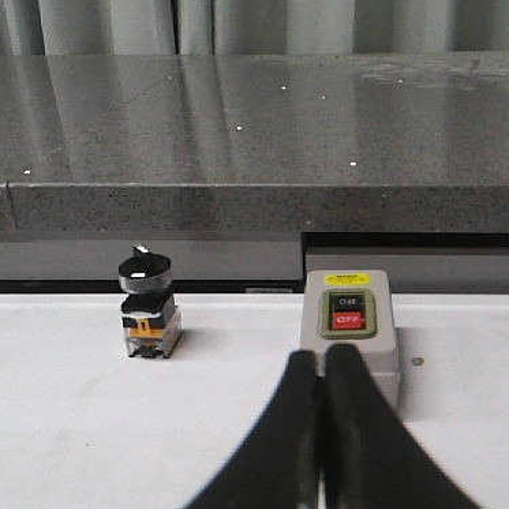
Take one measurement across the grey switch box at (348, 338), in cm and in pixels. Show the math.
Physical size ≈ 5.4 cm
Opposite edges: (302, 338), (395, 338)
Size in the image = 395 − 302 = 93 px
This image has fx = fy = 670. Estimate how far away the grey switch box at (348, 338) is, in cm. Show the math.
Depth = focal length × physical size ÷ size in the image = 670 × 5.4 ÷ 93 = 38.9 cm
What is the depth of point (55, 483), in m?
0.360
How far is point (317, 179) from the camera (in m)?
0.512
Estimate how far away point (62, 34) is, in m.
1.123
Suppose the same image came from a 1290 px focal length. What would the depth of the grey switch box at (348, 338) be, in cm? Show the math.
Depth = focal length × physical size ÷ size in the image = 1290 × 5.4 ÷ 93 = 74.9 cm
